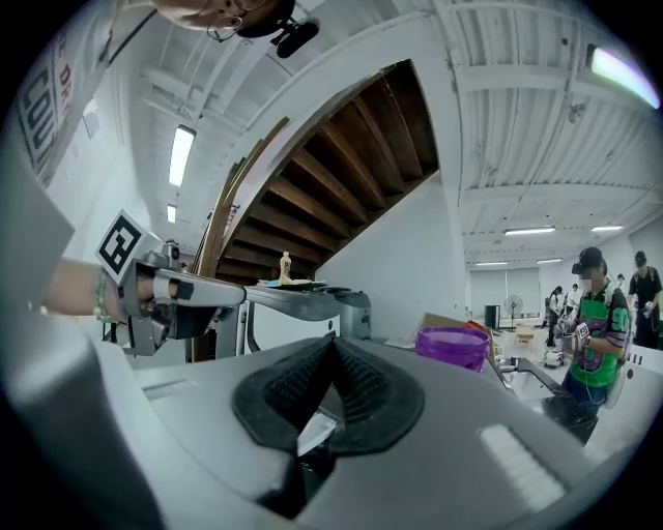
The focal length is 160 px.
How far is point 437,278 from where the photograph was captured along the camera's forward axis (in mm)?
1318

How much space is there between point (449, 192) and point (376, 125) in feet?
3.885

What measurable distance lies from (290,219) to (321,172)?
542 millimetres

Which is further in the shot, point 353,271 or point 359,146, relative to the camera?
point 353,271

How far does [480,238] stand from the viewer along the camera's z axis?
2894 millimetres

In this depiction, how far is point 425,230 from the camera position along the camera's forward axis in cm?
147.2

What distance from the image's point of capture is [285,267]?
0.926 m

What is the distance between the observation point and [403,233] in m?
1.588

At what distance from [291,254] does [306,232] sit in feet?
1.057

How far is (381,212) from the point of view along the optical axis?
5.764 ft

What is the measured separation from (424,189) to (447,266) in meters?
0.896

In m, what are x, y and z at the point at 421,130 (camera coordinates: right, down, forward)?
(0.796, -1.185, 1.082)

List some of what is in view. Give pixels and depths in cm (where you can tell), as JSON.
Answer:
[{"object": "wooden staircase", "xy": [342, 176], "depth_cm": 129.7}, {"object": "green vest", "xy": [604, 372]}]

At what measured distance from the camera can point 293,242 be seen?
176.2cm

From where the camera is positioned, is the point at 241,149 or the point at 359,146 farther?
the point at 241,149

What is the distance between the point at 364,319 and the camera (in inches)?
52.32

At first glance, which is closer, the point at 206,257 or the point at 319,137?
the point at 319,137

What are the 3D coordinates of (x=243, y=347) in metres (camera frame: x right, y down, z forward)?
(-0.428, 0.415, 0.625)
